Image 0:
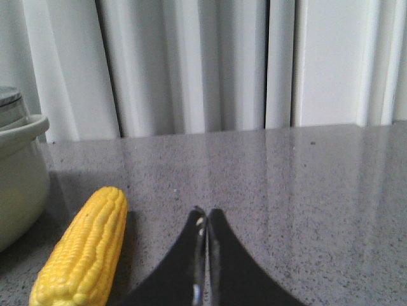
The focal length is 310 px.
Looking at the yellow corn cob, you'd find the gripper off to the right in this shot.
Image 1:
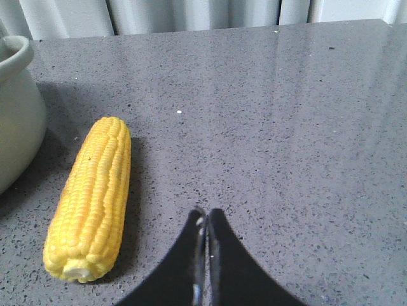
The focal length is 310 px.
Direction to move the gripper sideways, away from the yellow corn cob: right.
